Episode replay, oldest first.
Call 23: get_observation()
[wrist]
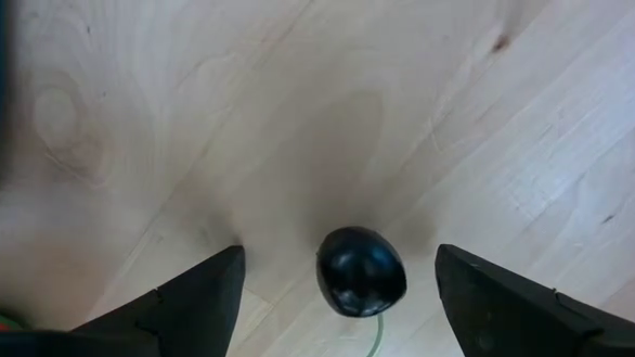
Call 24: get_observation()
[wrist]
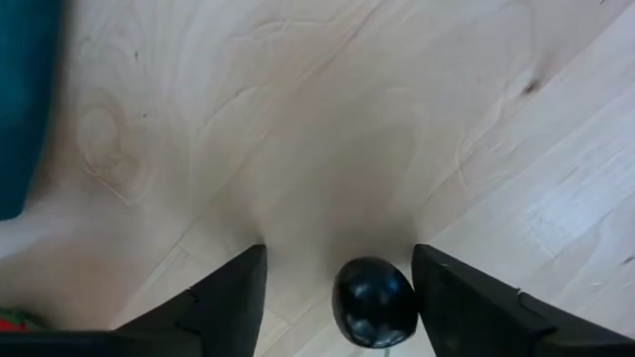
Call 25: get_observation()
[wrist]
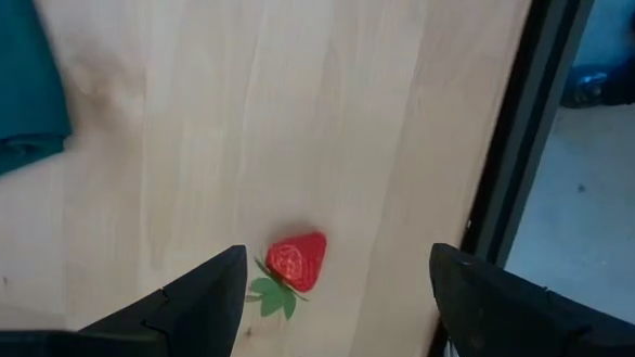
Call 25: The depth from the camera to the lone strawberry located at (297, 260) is seven inches.
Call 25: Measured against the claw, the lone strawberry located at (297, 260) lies left.
